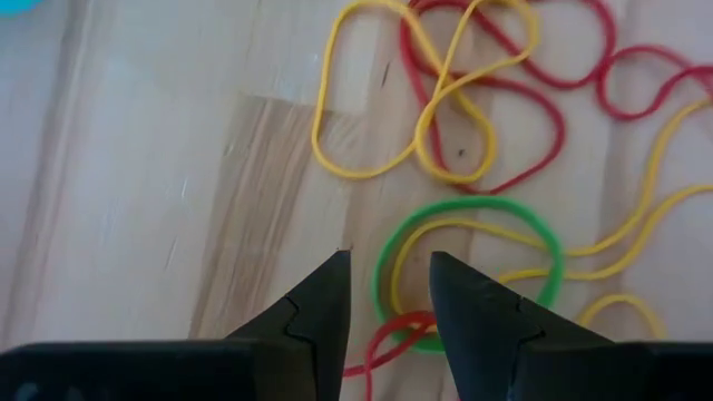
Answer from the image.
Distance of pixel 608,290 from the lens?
Depth: 12.3 cm.
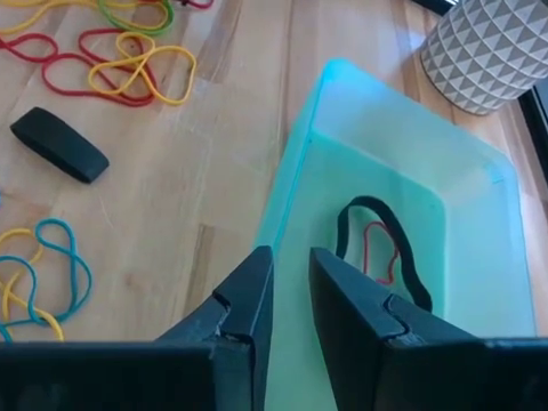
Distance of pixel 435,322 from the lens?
Depth: 6.6 cm.
